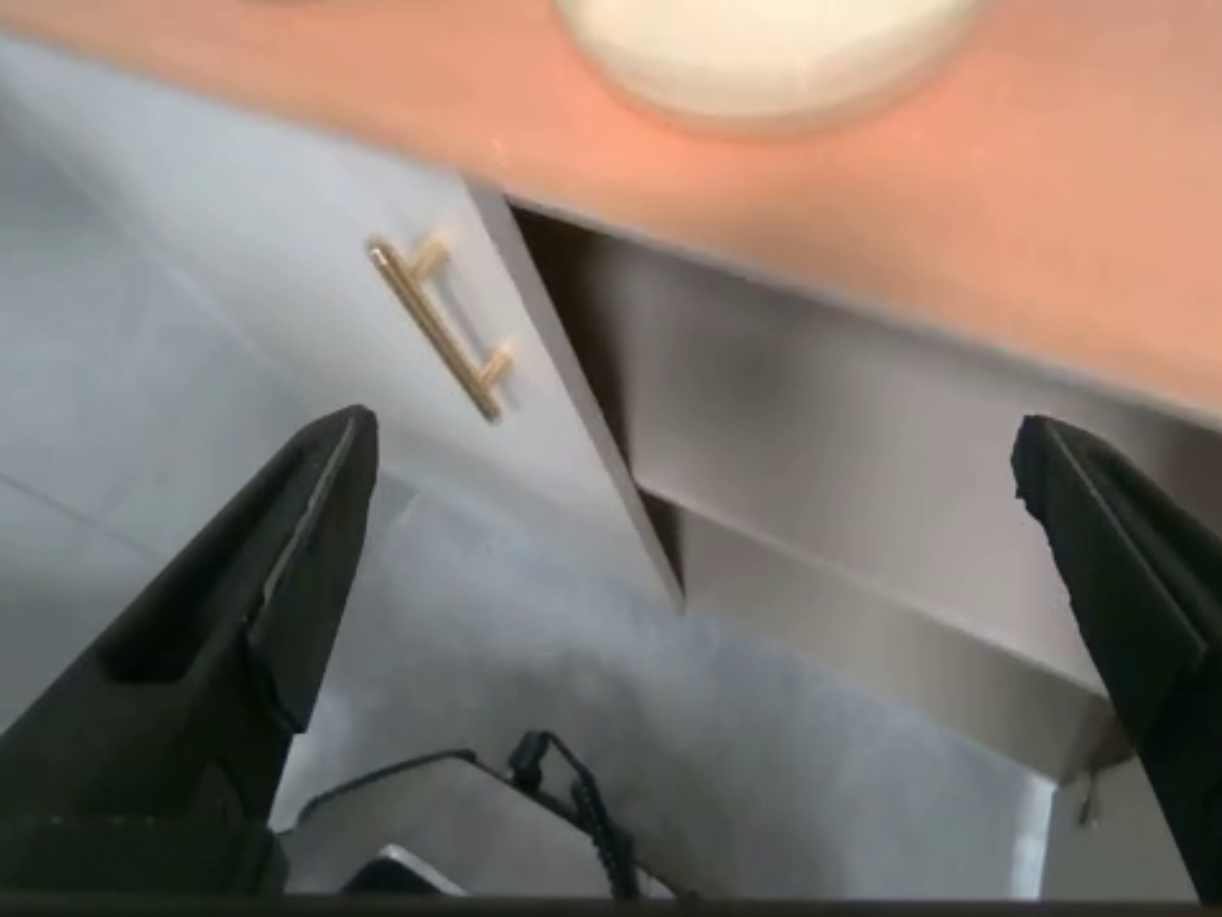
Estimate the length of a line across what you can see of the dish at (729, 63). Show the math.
Physical size ~ 9.8 cm
Edges: (596, 63), (935, 63)
Size in pixels = 935 - 596 = 339 px
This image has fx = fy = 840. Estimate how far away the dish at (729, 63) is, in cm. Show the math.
Distance from the camera = focal length * physical size / size in pixels = 840 * 9.8 / 339 = 24.3 cm
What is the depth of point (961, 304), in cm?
21.1
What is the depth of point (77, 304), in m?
0.639
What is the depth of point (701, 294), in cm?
67.3
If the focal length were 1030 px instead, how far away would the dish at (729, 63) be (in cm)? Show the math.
Distance from the camera = focal length * physical size / size in pixels = 1030 * 9.8 / 339 = 29.8 cm
